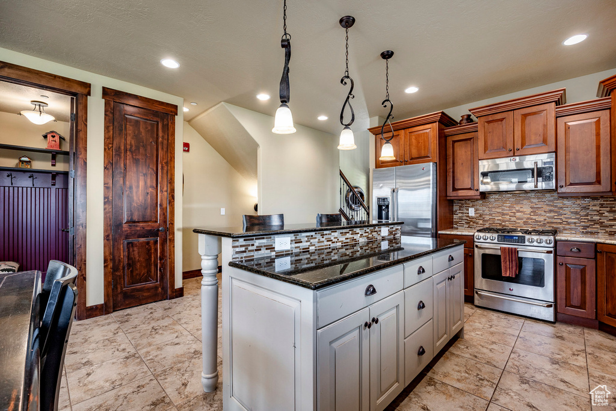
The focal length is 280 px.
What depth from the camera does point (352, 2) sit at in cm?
203

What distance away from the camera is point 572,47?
260 centimetres

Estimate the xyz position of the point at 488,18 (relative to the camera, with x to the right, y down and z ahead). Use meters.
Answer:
(1.42, -1.47, 2.19)

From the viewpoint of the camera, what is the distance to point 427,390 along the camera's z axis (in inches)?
71.2

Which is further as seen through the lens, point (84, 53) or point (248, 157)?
point (248, 157)

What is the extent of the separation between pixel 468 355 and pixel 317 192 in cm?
357

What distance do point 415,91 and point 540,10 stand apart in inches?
60.8

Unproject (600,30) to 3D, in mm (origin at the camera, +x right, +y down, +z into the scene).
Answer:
(2478, -1477, 2359)

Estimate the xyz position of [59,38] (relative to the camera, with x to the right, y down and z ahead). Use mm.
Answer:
(-2188, -1466, 2451)

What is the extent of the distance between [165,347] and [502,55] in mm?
4130

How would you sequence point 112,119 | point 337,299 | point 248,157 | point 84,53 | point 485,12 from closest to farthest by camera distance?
point 337,299
point 485,12
point 84,53
point 112,119
point 248,157

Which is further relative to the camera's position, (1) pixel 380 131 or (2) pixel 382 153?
(1) pixel 380 131

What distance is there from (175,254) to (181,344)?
153 centimetres

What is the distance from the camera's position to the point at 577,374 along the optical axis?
1.96 meters

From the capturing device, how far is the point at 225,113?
4086 mm

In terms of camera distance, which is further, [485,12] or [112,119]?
[112,119]

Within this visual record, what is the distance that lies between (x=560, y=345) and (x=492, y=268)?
915 millimetres

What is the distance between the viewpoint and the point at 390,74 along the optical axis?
3.14 meters

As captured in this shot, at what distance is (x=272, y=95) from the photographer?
371 cm

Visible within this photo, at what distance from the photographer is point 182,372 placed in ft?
6.61

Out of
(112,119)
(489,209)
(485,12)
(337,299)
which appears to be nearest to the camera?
(337,299)

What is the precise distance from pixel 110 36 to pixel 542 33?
3.71 metres

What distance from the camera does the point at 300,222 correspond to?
16.6 feet
